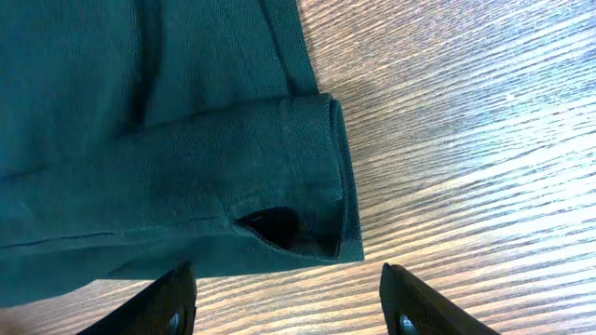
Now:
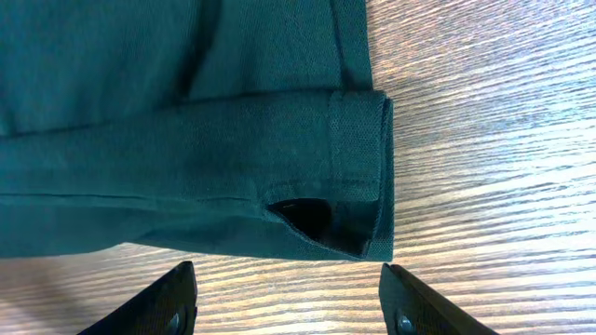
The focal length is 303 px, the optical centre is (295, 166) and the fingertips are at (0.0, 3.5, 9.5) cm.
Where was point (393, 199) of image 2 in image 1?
[356, 199]
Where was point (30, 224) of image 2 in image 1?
out of view
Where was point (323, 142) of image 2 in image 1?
[280, 150]
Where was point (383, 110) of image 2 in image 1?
[330, 109]
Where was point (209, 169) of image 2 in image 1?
[173, 193]
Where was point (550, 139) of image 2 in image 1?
[512, 131]
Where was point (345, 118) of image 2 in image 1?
[296, 122]
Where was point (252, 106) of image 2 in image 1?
[206, 124]
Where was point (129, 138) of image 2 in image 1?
[89, 172]
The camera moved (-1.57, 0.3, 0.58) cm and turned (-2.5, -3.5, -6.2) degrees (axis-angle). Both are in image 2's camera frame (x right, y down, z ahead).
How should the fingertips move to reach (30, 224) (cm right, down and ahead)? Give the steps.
Match in image 1: out of view, so can't triangulate
Estimated depth: about 20.2 cm
Right of the camera: about -17.9 cm
Down from the camera: about 3.9 cm
From the fingertips = (right, down, depth) - fingertips = (-17.9, 3.9, 20.2) - (0.0, 3.5, 9.5) = (-17.9, 0.4, 10.7) cm
Would the fingertips close on that exact spot? no
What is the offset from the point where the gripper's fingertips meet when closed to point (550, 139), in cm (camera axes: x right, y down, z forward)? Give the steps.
Match in image 1: (512, 131)
Lens distortion: small
Without the rotation = (512, 131) rotated by (2.5, 3.5, 6.2) degrees = (546, 142)
Shift in x = 546 - 550 = -4 px, too small to triangulate
Estimated depth: about 11.4 cm
Right of the camera: about 9.8 cm
Down from the camera: about -1.0 cm
From the fingertips = (right, down, depth) - fingertips = (9.8, -1.0, 11.4) - (0.0, 3.5, 9.5) = (9.8, -4.5, 1.9) cm
Would the fingertips close on that exact spot? no
